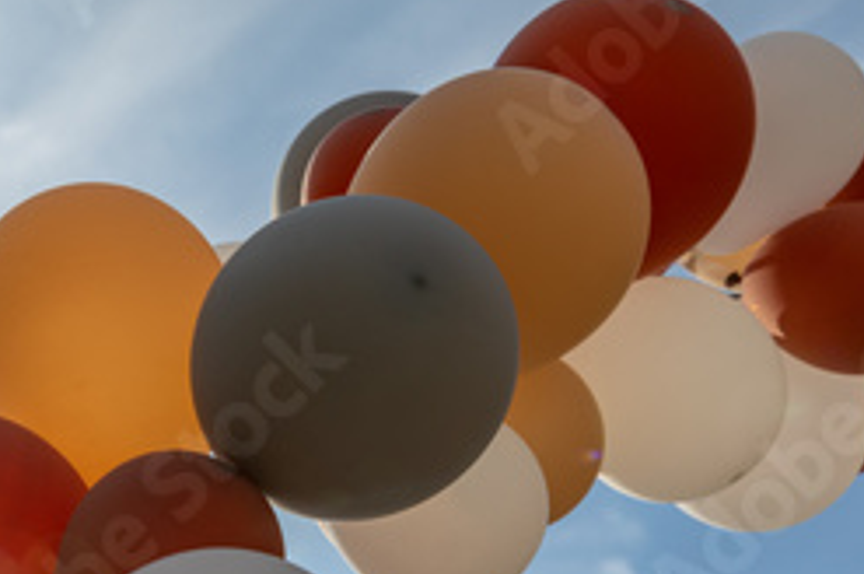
In this picture, how far from the camera is the red balloon at (655, 99)? A rough figure will do. Answer in a sentence. Answer: The red balloon at (655, 99) lies at roughly 1.5 m from the camera.
How far would I have to move to get from the red balloon at (655, 99) to the gray balloon at (355, 355) in a straight line? A rough figure will do. Answer in a sentence. Answer: The vector from the red balloon at (655, 99) to the gray balloon at (355, 355) has a length of 0.4 m.
Give me the range from the camera to the gray balloon at (355, 355). A rough figure will do. Answer in a sentence. Answer: Relative to the camera, the gray balloon at (355, 355) sits at a depth of 1.3 m.
